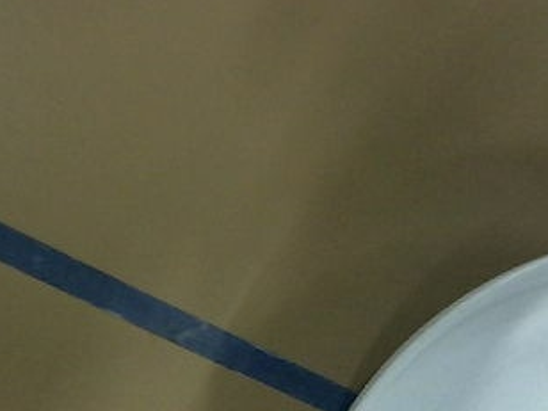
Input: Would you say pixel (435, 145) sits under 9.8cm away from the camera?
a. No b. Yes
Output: a. No
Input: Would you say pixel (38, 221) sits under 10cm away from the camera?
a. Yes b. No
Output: b. No
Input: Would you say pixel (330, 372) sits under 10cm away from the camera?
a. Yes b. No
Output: b. No
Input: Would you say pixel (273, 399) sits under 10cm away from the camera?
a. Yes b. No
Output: b. No
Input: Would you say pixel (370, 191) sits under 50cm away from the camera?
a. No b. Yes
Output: b. Yes
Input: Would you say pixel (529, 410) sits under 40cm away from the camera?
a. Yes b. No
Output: a. Yes
